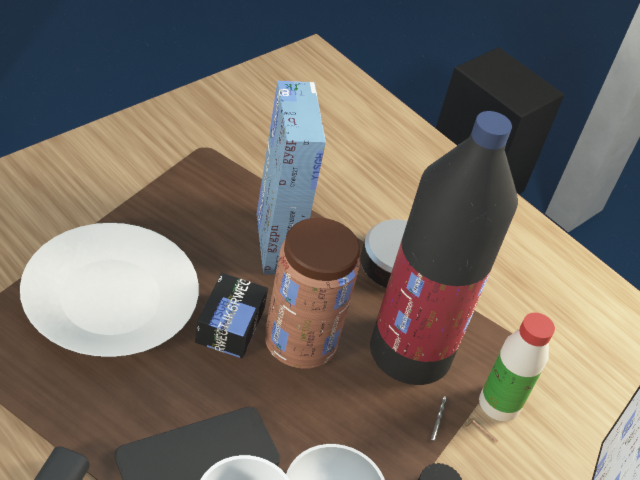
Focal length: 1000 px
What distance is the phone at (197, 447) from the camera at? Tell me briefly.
Approximately 0.920 meters.

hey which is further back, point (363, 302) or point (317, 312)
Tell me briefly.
point (363, 302)

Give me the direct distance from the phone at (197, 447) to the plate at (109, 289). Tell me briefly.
About 0.209 meters apart.

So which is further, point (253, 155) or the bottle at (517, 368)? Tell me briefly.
Point (253, 155) is deeper.

